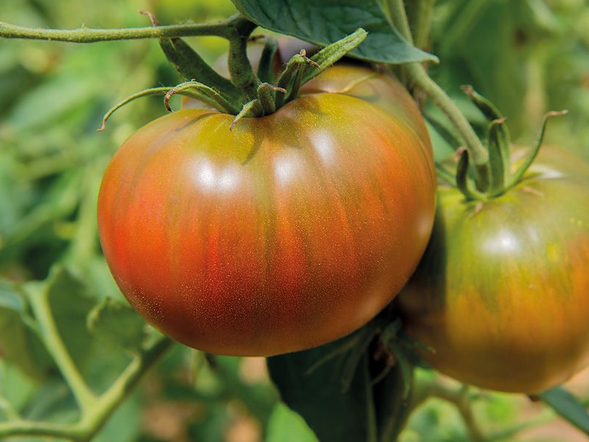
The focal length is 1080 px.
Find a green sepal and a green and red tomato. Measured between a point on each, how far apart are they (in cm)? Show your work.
Green sepal: at (315, 64), depth ≈ 26.6 cm
Green and red tomato: at (271, 216), depth ≈ 25.9 cm
Gap in the image plane ≈ 3.9 cm
Depth gap = 26.6 - 25.9 = 0.7 cm
Distance = √(gap in the image plane² + depth gap²) = √(3.9² + 0.7²) = 4.0 cm
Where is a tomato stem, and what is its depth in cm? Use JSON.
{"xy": [455, 118], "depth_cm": 31.0}
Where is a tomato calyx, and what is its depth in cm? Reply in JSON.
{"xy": [241, 74], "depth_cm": 28.2}
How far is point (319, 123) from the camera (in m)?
0.271
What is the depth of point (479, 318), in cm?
30.7
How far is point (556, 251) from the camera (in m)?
0.305
